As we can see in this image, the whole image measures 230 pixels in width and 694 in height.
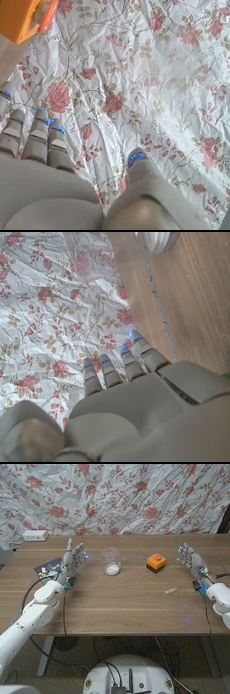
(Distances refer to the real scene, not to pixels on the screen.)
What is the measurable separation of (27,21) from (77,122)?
1.320 feet

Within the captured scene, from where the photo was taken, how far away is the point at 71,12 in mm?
578

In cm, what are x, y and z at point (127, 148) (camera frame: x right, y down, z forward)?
(3.1, 9.6, 64.5)

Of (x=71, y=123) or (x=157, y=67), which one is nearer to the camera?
(x=71, y=123)

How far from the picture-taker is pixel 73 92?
22.87 inches

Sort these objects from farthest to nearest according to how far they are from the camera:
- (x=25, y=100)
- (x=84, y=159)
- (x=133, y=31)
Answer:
(x=133, y=31), (x=84, y=159), (x=25, y=100)

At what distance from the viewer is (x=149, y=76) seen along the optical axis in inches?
26.23

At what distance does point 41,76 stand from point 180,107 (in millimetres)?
455

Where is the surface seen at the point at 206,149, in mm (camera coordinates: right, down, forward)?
(285, 104, 750)

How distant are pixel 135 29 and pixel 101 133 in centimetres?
31.6

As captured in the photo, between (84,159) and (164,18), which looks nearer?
(84,159)

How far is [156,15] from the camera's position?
66.9 cm

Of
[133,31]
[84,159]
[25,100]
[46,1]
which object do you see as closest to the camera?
[46,1]

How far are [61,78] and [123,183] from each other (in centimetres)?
35.3

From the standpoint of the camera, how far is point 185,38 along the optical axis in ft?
2.29

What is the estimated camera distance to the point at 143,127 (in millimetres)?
655

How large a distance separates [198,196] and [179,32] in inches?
19.43

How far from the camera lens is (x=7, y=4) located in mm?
179

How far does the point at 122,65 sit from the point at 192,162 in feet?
1.20

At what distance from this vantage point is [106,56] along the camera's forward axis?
611 millimetres

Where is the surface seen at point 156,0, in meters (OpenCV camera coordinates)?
(0.121, -0.333, 0.668)

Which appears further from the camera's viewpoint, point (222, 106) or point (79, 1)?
point (222, 106)

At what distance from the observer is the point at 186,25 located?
0.69 m
